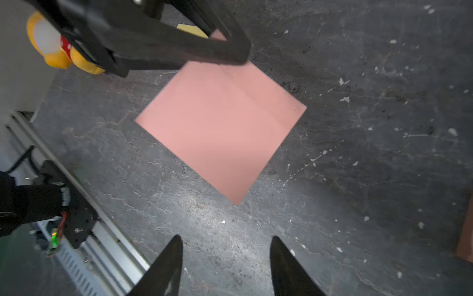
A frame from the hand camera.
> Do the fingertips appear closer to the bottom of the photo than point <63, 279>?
no
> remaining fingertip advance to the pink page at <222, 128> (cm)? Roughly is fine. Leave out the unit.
3
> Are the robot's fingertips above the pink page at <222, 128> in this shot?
no
